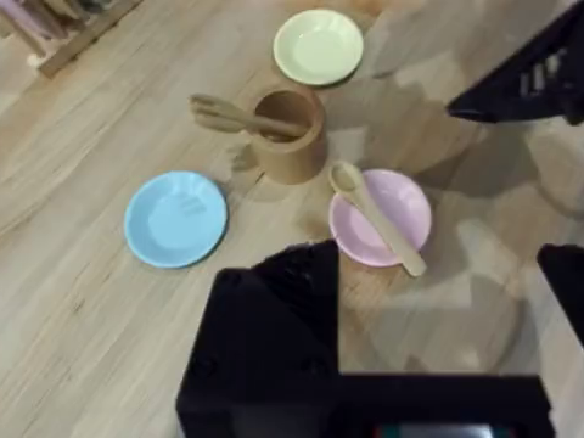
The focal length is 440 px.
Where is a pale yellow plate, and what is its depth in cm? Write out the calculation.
Position in the image: (320, 48)
Opposite edges: (273, 48), (363, 48)
Apparent size = 363 - 273 = 90 px
True size ≈ 8.0 cm
Distance = focal length × true size / apparent size = 440 × 8.0 / 90 = 39.1 cm
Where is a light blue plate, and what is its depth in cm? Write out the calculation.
Position in the image: (175, 217)
Opposite edges: (124, 219), (226, 219)
Apparent size = 226 - 124 = 102 px
True size ≈ 8.0 cm
Distance = focal length × true size / apparent size = 440 × 8.0 / 102 = 34.5 cm
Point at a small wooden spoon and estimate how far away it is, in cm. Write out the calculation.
Position in the image: (376, 217)
Opposite edges: (334, 164), (418, 275)
Apparent size = √((418 - 334)² + (275 - 164)²) = 139 px
True size ≈ 10.9 cm
Distance = focal length × true size / apparent size = 440 × 10.9 / 139 = 34.5 cm
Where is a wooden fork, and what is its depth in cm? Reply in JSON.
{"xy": [231, 116], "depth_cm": 29.2}
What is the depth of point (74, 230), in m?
0.354
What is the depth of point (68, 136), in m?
0.380
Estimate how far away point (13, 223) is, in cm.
35.7
